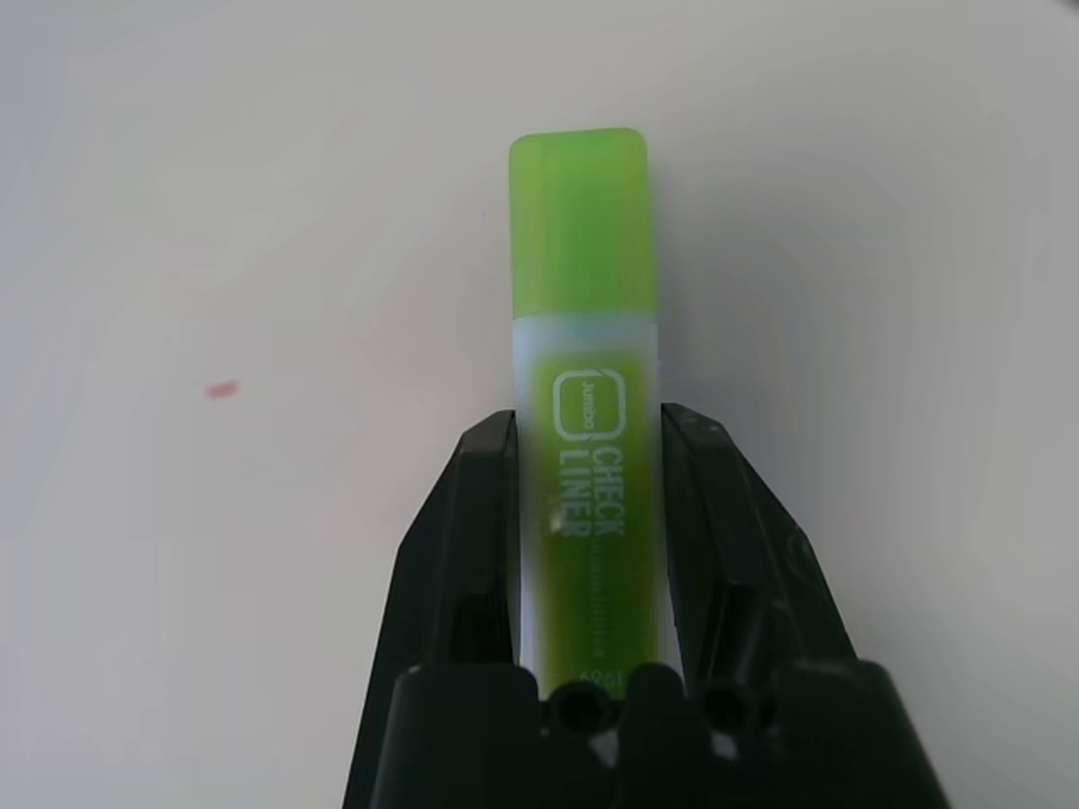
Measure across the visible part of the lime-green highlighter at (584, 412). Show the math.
Physical size ≈ 2.3 cm
Edge pixels: (518, 416), (657, 409)
Size in the image = √((657 - 518)² + (416 - 409)²) = 139 px
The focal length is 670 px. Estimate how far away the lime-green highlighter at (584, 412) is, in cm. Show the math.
Distance = focal length × physical size / size in the image = 670 × 2.3 / 139 = 11.1 cm
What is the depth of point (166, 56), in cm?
19.6
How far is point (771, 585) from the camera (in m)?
0.079
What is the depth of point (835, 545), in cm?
13.2
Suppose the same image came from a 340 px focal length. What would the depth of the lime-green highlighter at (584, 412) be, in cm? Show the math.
Distance = focal length × physical size / size in the image = 340 × 2.3 / 139 = 5.6 cm
